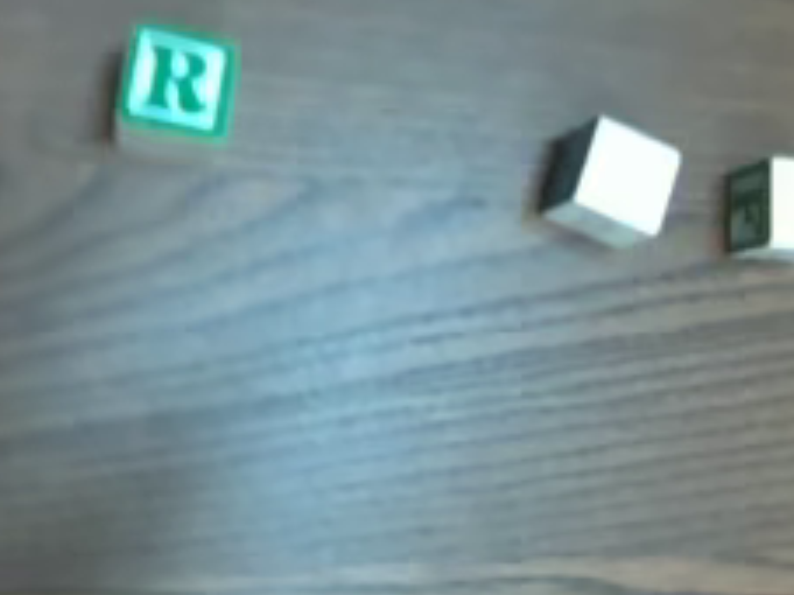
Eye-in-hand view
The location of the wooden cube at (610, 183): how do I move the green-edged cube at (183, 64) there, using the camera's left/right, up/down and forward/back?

Right by 122 millimetres, down by 29 millimetres, forward by 43 millimetres

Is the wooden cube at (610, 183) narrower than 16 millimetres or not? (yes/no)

No

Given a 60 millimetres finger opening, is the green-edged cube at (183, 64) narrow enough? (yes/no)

Yes

